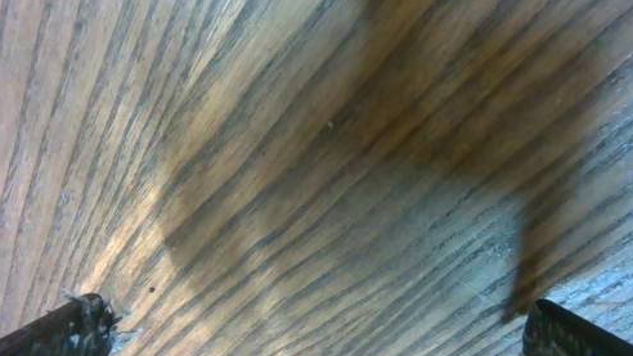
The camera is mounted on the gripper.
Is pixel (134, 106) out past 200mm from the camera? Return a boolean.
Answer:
False
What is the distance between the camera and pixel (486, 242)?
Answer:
94mm
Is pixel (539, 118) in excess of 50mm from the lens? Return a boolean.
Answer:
True
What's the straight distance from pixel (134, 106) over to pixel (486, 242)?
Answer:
89mm
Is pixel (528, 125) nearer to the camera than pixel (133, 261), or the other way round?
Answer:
Pixel (528, 125)
